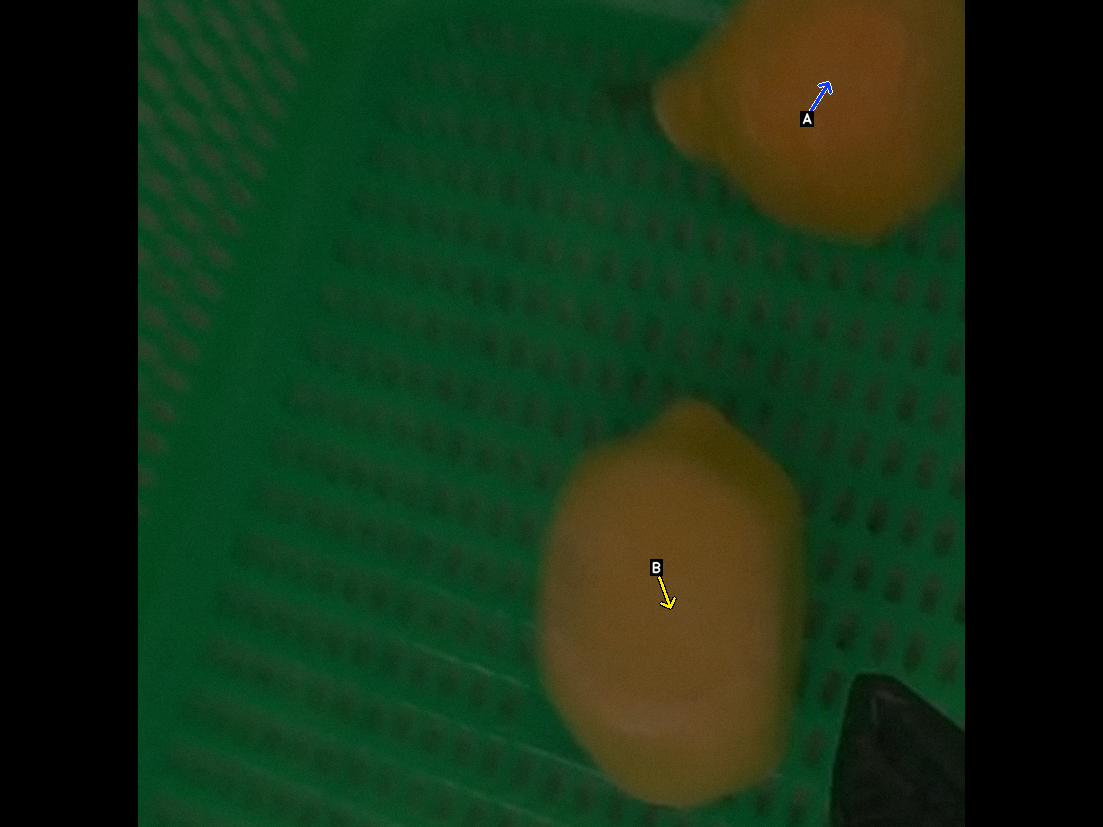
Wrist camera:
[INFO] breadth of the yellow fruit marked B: 1.8 inches.
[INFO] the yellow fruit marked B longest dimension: 2.8 inches.
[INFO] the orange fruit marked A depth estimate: 8.5 inches.
